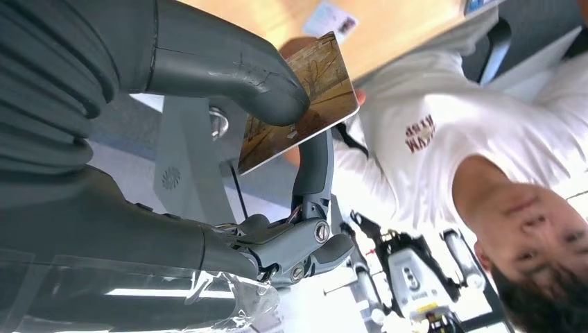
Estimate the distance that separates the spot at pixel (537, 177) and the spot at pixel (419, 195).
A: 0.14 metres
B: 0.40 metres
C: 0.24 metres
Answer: C: 0.24 metres
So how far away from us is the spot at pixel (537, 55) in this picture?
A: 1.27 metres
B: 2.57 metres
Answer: B: 2.57 metres
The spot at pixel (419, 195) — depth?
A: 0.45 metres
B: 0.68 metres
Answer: B: 0.68 metres
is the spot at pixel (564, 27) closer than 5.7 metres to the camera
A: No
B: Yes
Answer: B: Yes
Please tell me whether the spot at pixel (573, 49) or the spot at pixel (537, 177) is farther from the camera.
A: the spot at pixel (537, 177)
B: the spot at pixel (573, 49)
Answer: B: the spot at pixel (573, 49)
